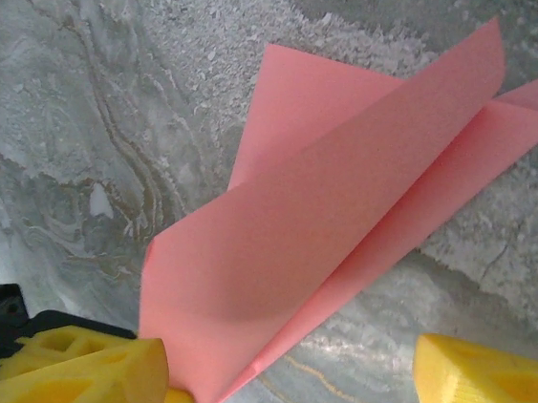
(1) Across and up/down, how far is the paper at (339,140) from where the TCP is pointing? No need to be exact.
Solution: Right 0.01 m and up 0.05 m
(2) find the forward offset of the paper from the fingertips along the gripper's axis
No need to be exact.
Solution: 0.01 m
